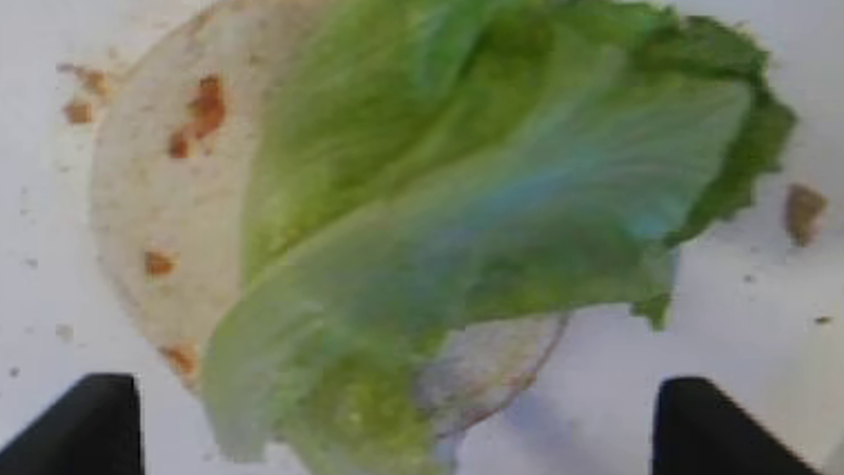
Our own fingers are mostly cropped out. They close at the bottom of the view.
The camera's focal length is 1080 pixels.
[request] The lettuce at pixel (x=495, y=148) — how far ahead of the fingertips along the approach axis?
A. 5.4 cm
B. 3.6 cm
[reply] A
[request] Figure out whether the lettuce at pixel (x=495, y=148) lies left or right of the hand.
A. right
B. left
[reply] A
